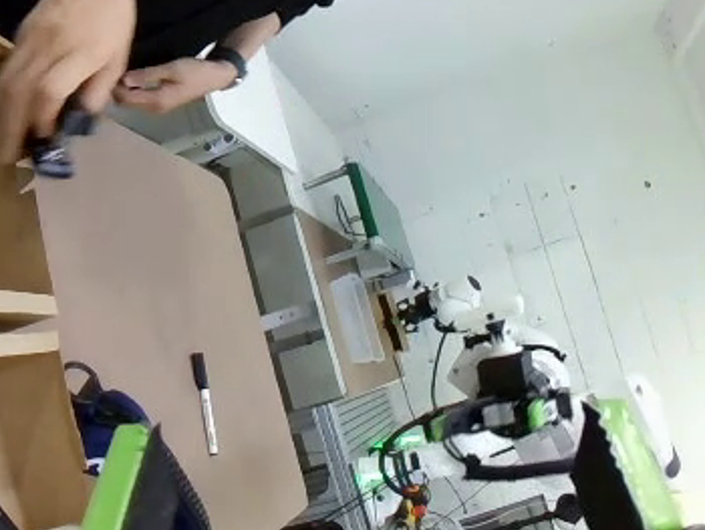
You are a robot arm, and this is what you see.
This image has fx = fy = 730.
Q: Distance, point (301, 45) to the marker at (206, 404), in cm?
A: Best guess: 227.7 centimeters.
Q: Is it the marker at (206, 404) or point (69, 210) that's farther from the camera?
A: It's the marker at (206, 404).
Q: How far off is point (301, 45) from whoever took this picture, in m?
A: About 2.936 meters from the camera.
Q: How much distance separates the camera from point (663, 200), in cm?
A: Around 328.7 centimeters.
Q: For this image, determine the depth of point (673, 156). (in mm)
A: Its depth is about 3315 millimeters.
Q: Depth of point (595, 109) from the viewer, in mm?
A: About 3392 millimeters.
